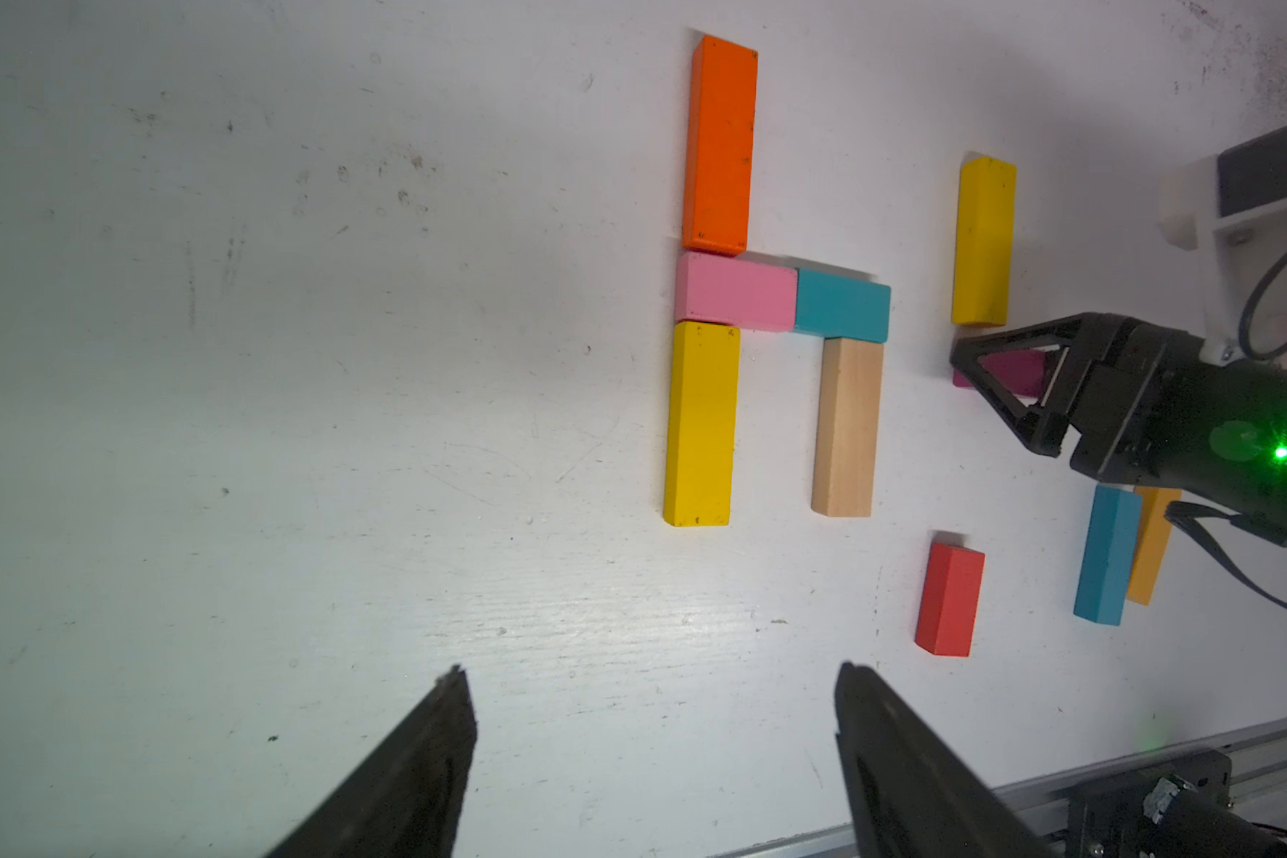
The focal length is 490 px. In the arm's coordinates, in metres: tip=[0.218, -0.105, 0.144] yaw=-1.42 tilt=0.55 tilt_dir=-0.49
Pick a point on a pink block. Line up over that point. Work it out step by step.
Pink block: at (741, 293)
Spot straight below the gripper: (564, 524)
Gap right in the image: about 0.081 m
Gap up in the image: about 0.099 m
Image right, in the arm's axes = (cos(yaw), sin(yaw)) = (cos(-1.42), sin(-1.42)) = (0.150, -0.989)
Image up, in the arm's axes = (-sin(yaw), cos(yaw)) = (0.989, 0.150)
Move = gap right * image right + gap up * image up = 0.081 * (0.150, -0.989) + 0.099 * (0.989, 0.150) = (0.110, -0.065) m
Target = tip + move = (0.218, -0.105) + (0.110, -0.065) = (0.328, -0.170) m
Distance to move = sqrt(0.110^2 + (-0.065)^2) = 0.128 m
Lined up before moving (within 0.02 m)? 0.128 >= 0.02, so no
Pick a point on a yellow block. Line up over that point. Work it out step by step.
Yellow block: at (706, 345)
Spot straight below the gripper: (564, 524)
Gap right in the image: about 0.064 m
Gap up in the image: about 0.076 m
Image right, in the arm's axes = (cos(yaw), sin(yaw)) = (cos(-1.42), sin(-1.42)) = (0.150, -0.989)
Image up, in the arm's axes = (-sin(yaw), cos(yaw)) = (0.989, 0.150)
Move = gap right * image right + gap up * image up = 0.064 * (0.150, -0.989) + 0.076 * (0.989, 0.150) = (0.085, -0.052) m
Target = tip + move = (0.218, -0.105) + (0.085, -0.052) = (0.303, -0.157) m
Distance to move = sqrt(0.085^2 + (-0.052)^2) = 0.100 m
Lined up before moving (within 0.02 m)? 0.100 >= 0.02, so no
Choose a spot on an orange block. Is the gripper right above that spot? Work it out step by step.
Orange block: at (726, 64)
Spot straight below the gripper: (564, 524)
Gap right in the image: about 0.073 m
Gap up in the image: about 0.197 m
Image right, in the arm's axes = (cos(yaw), sin(yaw)) = (cos(-1.42), sin(-1.42)) = (0.150, -0.989)
Image up, in the arm's axes = (-sin(yaw), cos(yaw)) = (0.989, 0.150)
Move = gap right * image right + gap up * image up = 0.073 * (0.150, -0.989) + 0.197 * (0.989, 0.150) = (0.206, -0.043) m
Target = tip + move = (0.218, -0.105) + (0.206, -0.043) = (0.424, -0.148) m
Distance to move = sqrt(0.206^2 + (-0.043)^2) = 0.210 m
Lined up (within 0.02 m)? 0.210 >= 0.02, so no
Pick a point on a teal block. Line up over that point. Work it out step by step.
Teal block: at (842, 308)
Spot straight below the gripper: (564, 524)
Gap right in the image: about 0.140 m
Gap up in the image: about 0.096 m
Image right, in the arm's axes = (cos(yaw), sin(yaw)) = (cos(-1.42), sin(-1.42)) = (0.150, -0.989)
Image up, in the arm's axes = (-sin(yaw), cos(yaw)) = (0.989, 0.150)
Move = gap right * image right + gap up * image up = 0.140 * (0.150, -0.989) + 0.096 * (0.989, 0.150) = (0.116, -0.124) m
Target = tip + move = (0.218, -0.105) + (0.116, -0.124) = (0.334, -0.229) m
Distance to move = sqrt(0.116^2 + (-0.124)^2) = 0.170 m
Lined up before moving (within 0.02 m)? 0.170 >= 0.02, so no
